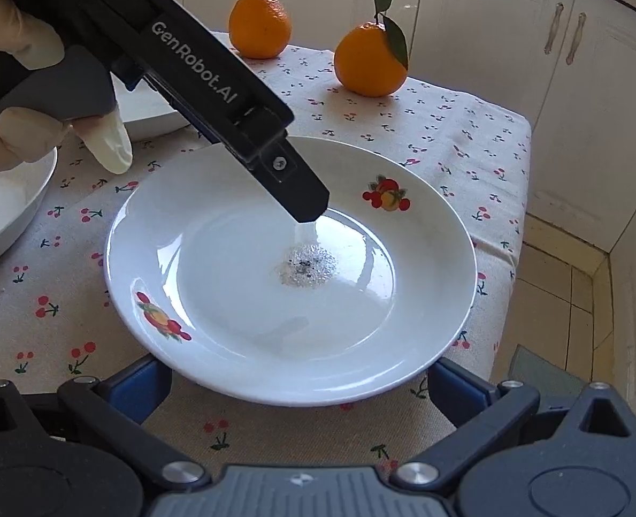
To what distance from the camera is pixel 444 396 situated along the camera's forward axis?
0.11m

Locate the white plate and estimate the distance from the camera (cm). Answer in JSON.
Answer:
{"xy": [449, 240], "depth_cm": 19.3}

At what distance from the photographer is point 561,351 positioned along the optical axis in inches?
33.05

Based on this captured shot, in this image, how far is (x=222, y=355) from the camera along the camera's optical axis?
14.9cm

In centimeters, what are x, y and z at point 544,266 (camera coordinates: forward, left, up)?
(105.0, -67.5, -2.0)

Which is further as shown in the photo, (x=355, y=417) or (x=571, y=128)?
(x=571, y=128)

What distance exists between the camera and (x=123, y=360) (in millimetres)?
162

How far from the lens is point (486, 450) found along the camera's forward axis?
0.06m

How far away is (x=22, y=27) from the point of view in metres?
0.08

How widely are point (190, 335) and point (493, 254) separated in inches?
7.55

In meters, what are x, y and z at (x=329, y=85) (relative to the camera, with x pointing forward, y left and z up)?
(0.413, -0.014, 0.191)

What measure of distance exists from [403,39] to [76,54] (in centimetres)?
32.8

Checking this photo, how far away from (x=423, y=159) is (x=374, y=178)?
0.09 m

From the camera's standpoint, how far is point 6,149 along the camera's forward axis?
0.12m

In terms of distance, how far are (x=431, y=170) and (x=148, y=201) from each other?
0.684 ft

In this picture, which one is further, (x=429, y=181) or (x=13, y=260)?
(x=429, y=181)

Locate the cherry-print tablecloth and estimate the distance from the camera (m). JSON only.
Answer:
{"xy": [20, 326], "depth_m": 0.164}

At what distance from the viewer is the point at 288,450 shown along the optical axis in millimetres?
143

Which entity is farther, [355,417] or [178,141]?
[178,141]
